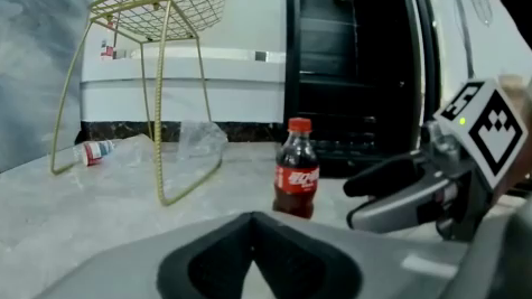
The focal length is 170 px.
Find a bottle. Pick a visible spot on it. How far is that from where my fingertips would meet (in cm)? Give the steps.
Where the fingertips would meet: pixel (258, 206), depth ≈ 11.0 cm
Bottle: pixel (297, 160), depth ≈ 20.5 cm
Ahead = object depth - fingertip depth = 20.5 - 11.0 = 9.5 cm
Right of the fingertips ≈ 5.6 cm
Down from the fingertips ≈ -1.3 cm
Distance = √(ahead² + right² + down²) = √(9.5² + 5.6² + (-1.3)²) = 11.1 cm
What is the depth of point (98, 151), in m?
0.41
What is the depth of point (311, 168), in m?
0.20
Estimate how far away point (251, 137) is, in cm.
80.0
